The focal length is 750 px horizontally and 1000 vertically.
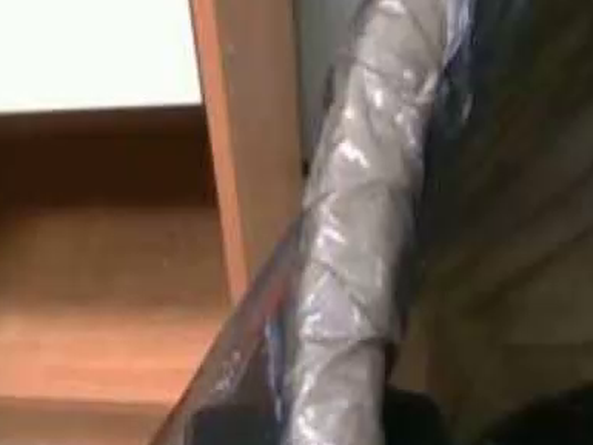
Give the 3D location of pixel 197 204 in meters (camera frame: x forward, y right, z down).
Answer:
(0.730, -0.098, -0.012)

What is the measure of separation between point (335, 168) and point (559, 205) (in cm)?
10.9

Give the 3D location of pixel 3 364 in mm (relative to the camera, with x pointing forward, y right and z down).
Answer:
(629, -256, 92)

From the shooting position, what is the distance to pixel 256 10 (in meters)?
0.538

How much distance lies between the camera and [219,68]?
440 millimetres

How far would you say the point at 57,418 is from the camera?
626 mm

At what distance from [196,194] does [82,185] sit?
121 millimetres

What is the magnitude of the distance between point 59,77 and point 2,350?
0.270 metres

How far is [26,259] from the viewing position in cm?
70.4

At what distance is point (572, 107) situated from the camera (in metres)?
0.192

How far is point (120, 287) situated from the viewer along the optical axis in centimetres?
67.4

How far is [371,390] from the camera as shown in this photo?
0.111 m

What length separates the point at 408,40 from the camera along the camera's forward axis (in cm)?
12.4

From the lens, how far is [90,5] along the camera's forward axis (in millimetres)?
420

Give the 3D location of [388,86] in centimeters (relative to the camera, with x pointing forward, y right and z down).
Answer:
(12.2, 1.4, -1.5)
